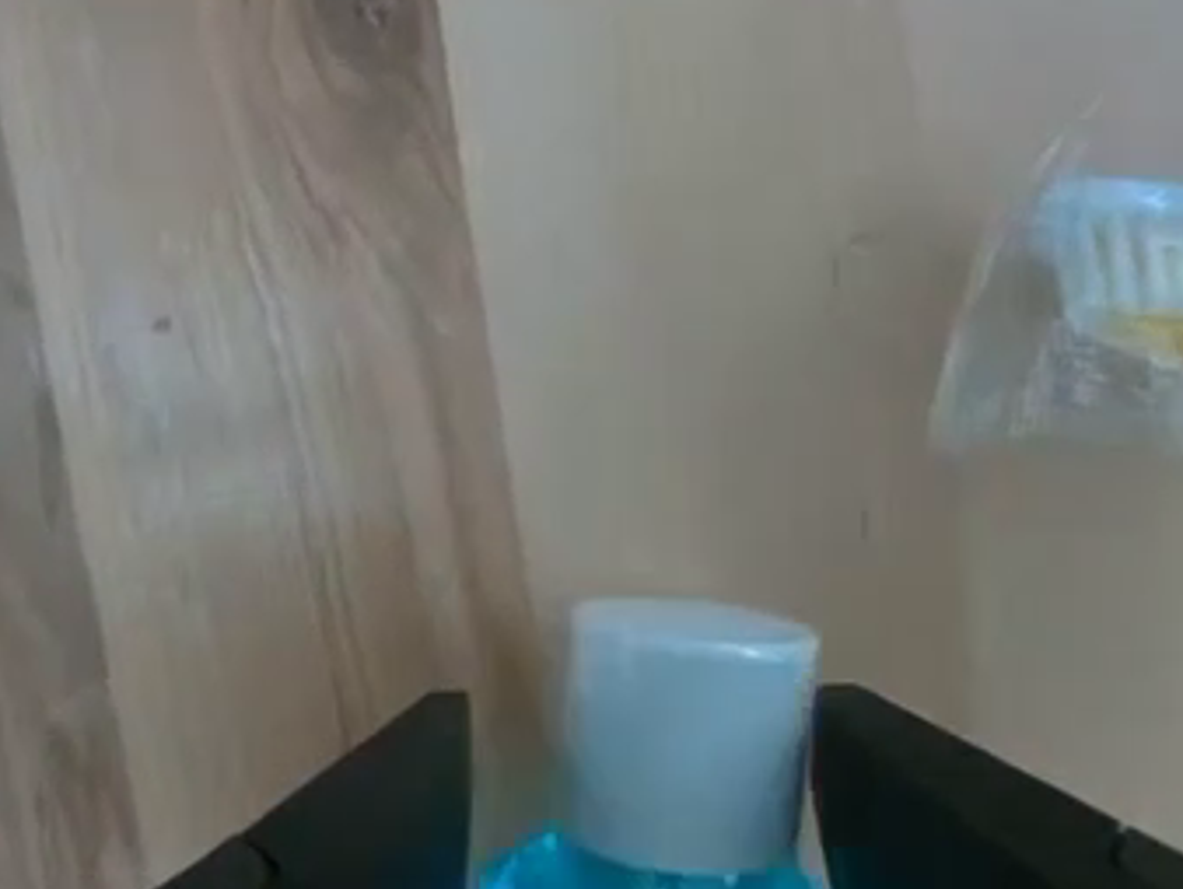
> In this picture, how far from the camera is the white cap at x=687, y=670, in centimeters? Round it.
10 cm
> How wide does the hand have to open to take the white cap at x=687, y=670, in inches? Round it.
1 in
